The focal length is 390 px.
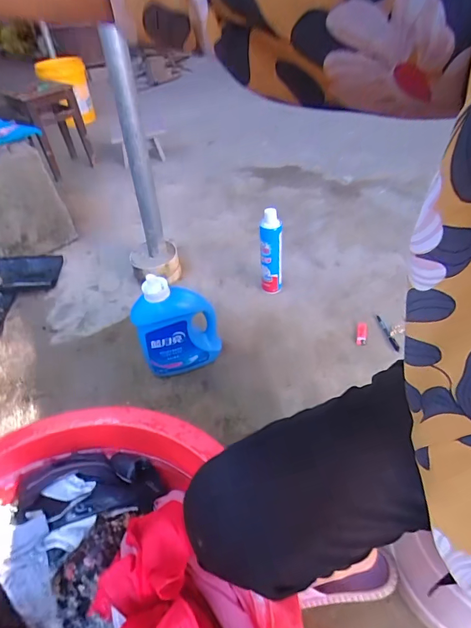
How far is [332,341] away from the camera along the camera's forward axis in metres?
1.119

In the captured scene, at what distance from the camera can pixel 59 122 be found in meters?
2.193

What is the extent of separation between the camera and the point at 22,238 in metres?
1.518

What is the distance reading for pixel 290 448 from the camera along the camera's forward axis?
1.064 feet

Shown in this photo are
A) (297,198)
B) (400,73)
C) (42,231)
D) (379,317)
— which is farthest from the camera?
(297,198)

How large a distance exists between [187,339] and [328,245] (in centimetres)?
74.6

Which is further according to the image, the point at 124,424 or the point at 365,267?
the point at 365,267

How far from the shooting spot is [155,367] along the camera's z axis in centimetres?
104.1

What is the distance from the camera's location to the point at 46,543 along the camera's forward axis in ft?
2.163

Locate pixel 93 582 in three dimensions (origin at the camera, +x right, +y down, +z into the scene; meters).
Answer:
(-0.217, 0.412, 0.595)

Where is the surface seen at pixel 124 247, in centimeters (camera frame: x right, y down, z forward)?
(-47.4, -28.4, 166.6)

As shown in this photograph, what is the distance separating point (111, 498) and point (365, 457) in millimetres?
542

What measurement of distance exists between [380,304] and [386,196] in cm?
73.5

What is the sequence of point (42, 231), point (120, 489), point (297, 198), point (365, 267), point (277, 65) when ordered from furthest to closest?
point (297, 198) > point (42, 231) > point (365, 267) > point (120, 489) > point (277, 65)

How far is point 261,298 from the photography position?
127.6 centimetres

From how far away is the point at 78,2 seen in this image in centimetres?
22.4

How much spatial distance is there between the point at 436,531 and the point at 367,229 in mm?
1423

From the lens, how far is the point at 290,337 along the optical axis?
44.90 inches

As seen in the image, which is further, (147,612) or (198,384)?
(198,384)

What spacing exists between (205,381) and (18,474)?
45.3cm

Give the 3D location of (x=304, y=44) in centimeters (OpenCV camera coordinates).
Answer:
(3.5, -13.9, 20.0)

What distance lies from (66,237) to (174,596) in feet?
4.689

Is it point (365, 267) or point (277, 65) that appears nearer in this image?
point (277, 65)
